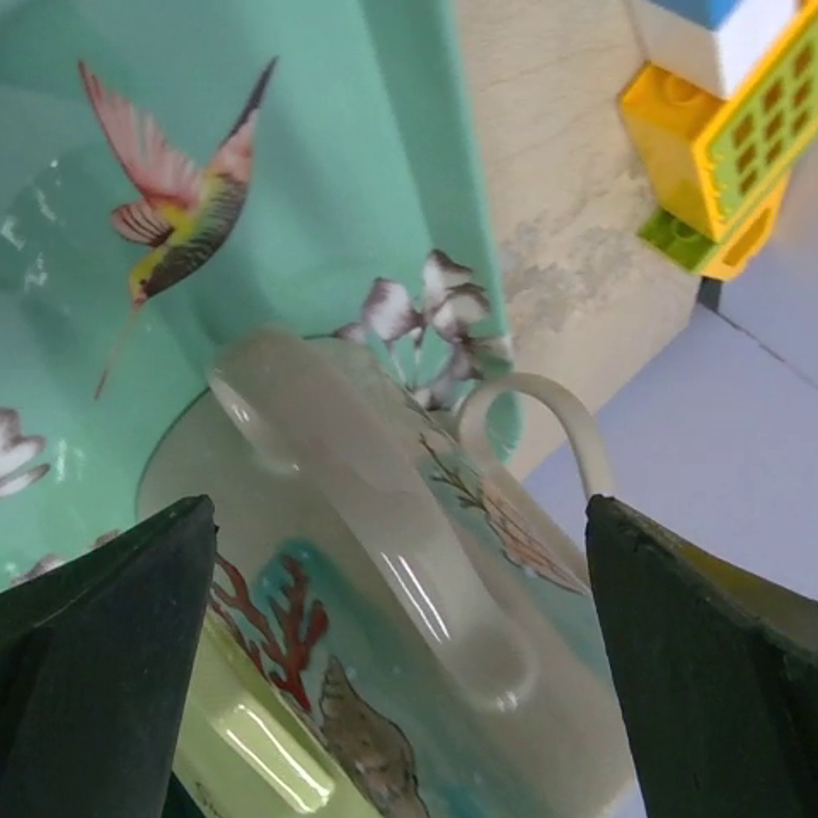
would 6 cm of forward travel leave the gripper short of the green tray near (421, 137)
Yes
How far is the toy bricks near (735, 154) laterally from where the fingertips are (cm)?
right: 11.9
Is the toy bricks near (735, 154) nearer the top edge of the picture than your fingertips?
Yes
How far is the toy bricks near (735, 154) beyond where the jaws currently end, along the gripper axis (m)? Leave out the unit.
0.163
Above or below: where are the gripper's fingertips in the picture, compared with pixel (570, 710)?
Above
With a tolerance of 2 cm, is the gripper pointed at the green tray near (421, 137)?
No
